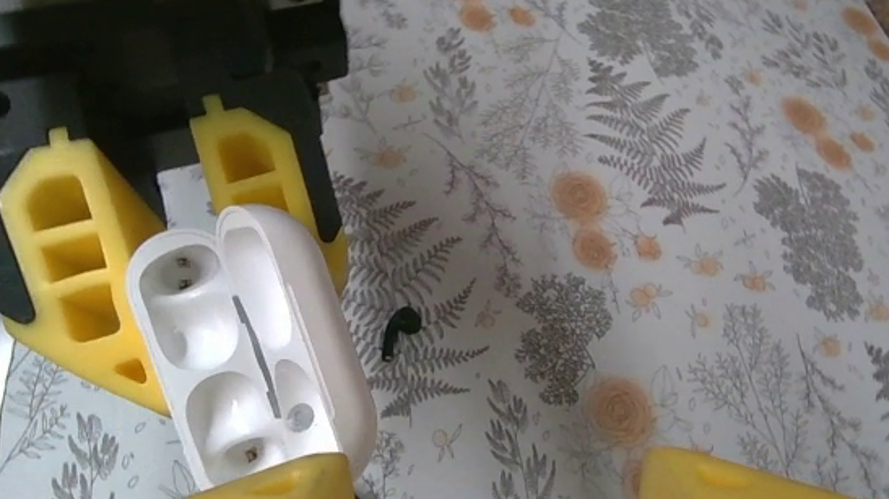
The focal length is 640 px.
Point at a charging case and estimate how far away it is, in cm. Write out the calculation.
Pixel: (238, 308)
Edge pixels: (163, 389), (345, 323)
Size in pixels = √((345 - 163)² + (389 - 323)²) = 194 px
Real size ≈ 3.9 cm
Distance from the camera = focal length · real size / size in pixels = 640 · 3.9 / 194 = 12.9 cm
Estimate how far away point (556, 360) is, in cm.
36.8
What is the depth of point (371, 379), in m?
0.338
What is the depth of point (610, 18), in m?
0.542
